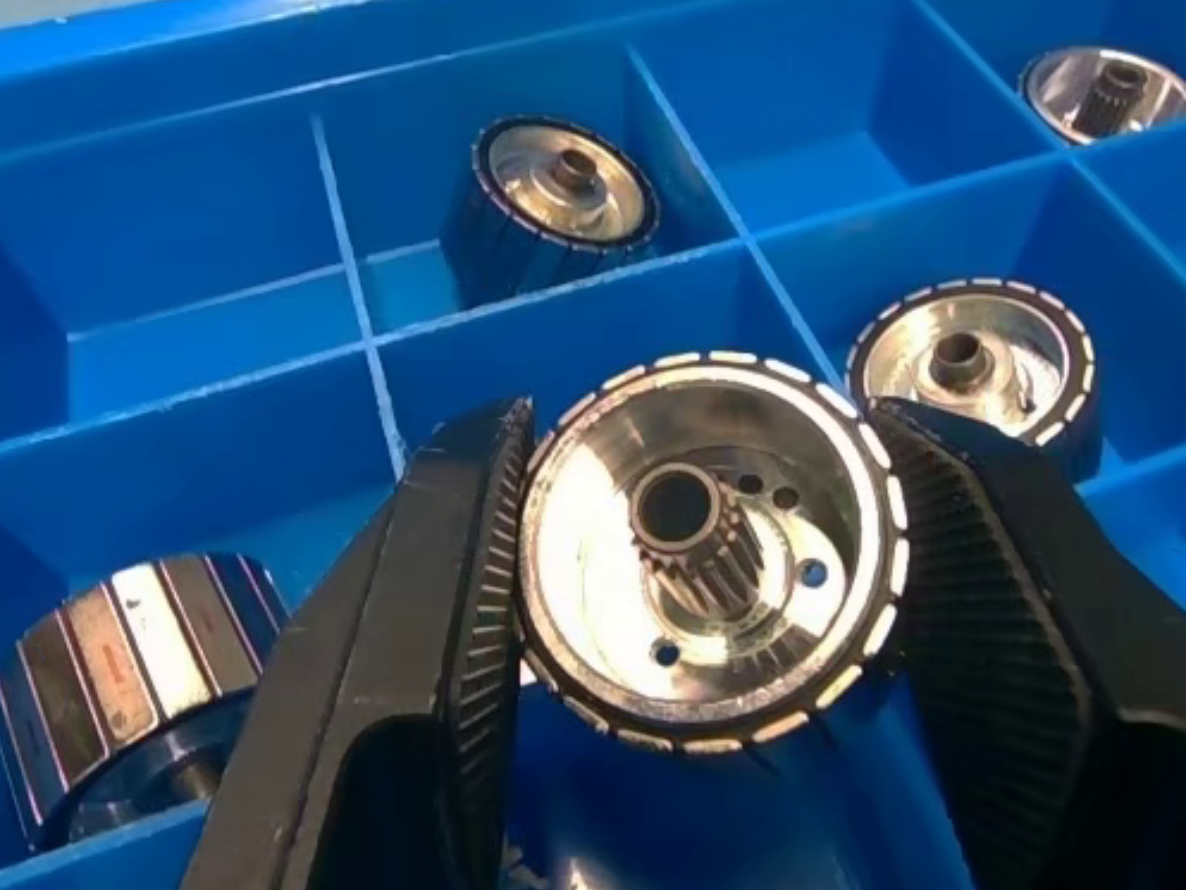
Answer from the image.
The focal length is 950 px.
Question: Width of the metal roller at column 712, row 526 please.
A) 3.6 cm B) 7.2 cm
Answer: A

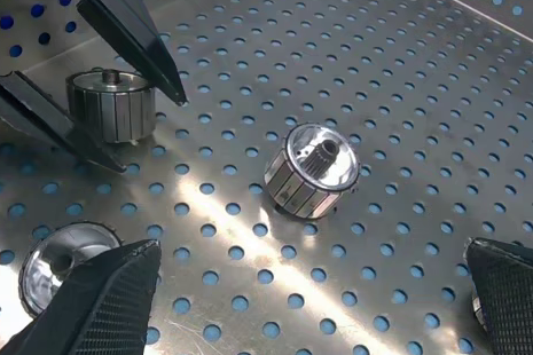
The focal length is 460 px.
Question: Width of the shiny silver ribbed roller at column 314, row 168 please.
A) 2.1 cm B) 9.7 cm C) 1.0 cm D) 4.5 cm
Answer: D

